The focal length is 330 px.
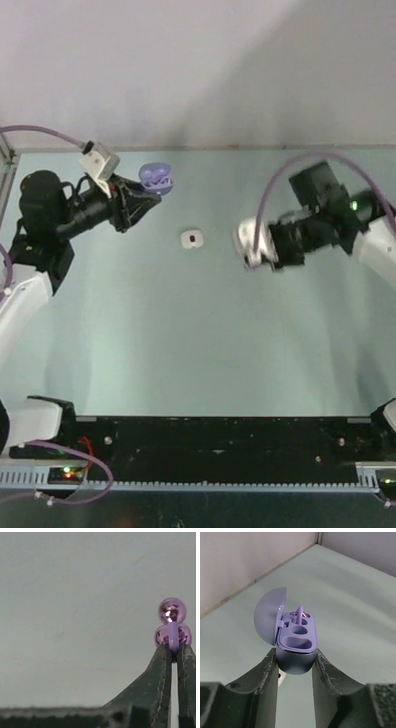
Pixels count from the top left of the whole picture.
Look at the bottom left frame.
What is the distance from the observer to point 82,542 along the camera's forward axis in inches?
12.67

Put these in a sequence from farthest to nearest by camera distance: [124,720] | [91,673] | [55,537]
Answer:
[91,673] → [55,537] → [124,720]

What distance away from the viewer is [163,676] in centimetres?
10.1

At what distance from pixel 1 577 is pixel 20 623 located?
0.05 meters

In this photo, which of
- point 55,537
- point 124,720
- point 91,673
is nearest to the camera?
point 124,720

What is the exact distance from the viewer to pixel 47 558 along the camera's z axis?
322 millimetres

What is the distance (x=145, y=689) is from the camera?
0.300ft

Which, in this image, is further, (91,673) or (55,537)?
(91,673)

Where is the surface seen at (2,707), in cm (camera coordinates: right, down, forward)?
(-8.7, 7.3, 34.3)

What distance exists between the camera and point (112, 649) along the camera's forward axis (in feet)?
1.13

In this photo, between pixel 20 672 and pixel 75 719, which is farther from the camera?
pixel 20 672

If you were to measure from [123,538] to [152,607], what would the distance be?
77 mm

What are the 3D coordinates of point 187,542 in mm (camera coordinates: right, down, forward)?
(94, -92, 331)

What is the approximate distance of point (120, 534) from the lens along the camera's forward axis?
1.061 ft

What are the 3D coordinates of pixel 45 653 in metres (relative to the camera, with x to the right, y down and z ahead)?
(-0.048, 0.022, 0.338)

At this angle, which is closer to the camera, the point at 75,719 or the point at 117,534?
the point at 75,719

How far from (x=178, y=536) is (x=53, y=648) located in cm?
17.0

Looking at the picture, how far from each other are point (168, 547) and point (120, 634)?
10.3 cm

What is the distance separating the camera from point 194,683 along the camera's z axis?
9.2cm

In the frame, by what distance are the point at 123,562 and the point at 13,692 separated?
0.539 ft

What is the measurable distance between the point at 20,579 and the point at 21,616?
3.5 cm

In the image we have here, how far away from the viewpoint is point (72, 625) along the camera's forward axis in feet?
1.10

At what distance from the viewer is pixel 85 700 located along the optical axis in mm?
350
